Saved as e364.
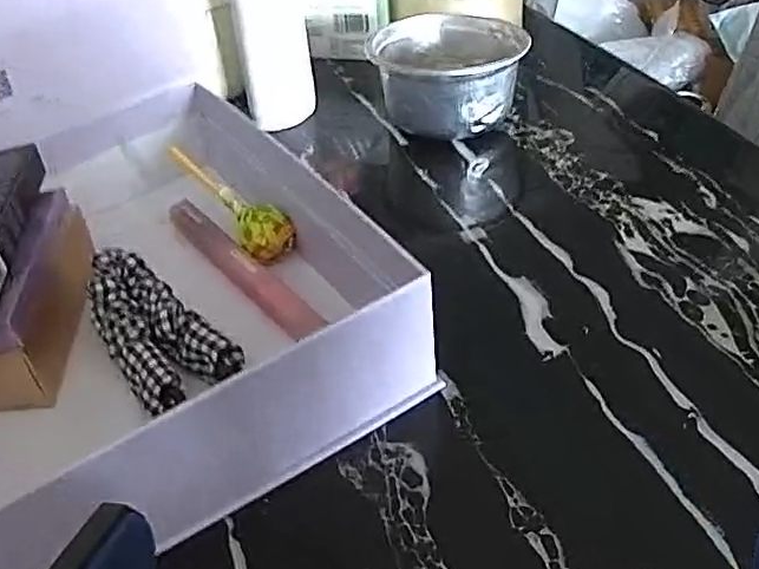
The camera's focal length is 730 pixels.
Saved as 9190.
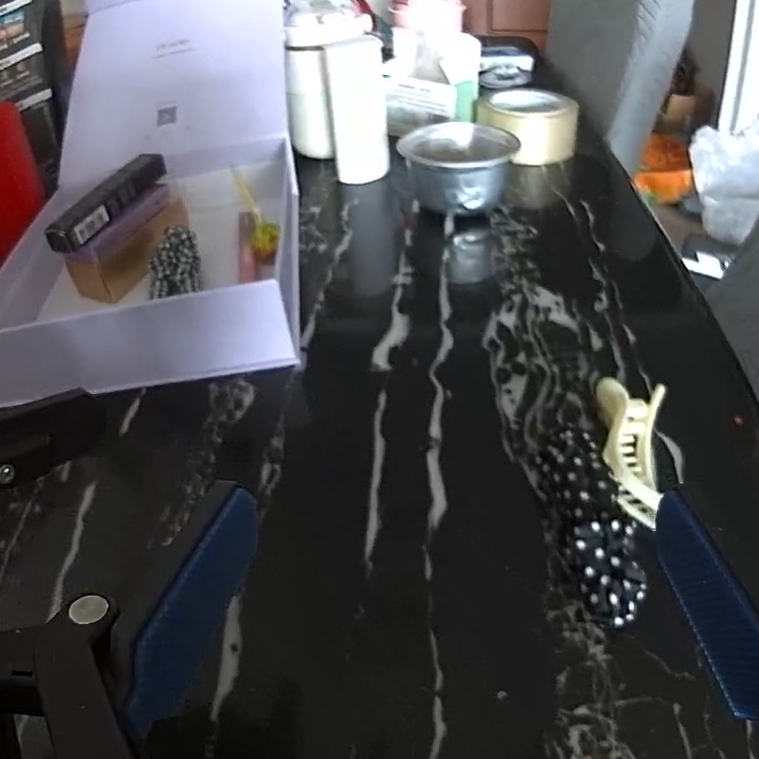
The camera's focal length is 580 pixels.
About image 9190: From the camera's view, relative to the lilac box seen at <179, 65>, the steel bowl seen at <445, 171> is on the right.
